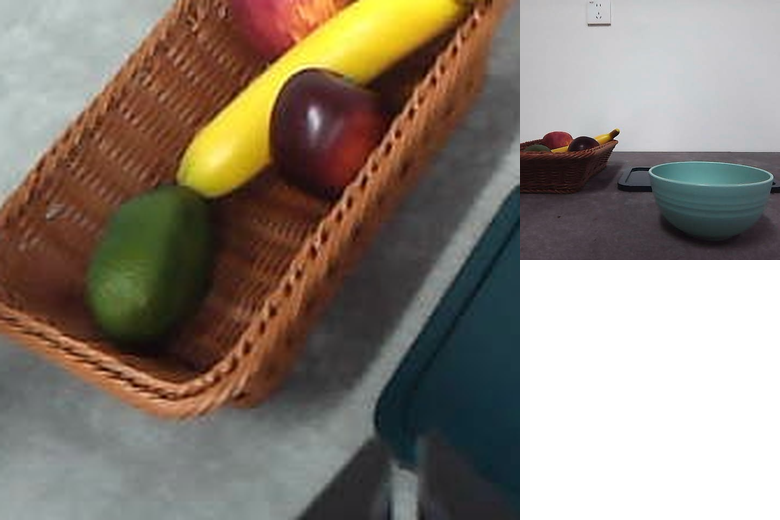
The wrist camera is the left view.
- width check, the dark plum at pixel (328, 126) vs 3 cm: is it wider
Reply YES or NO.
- YES
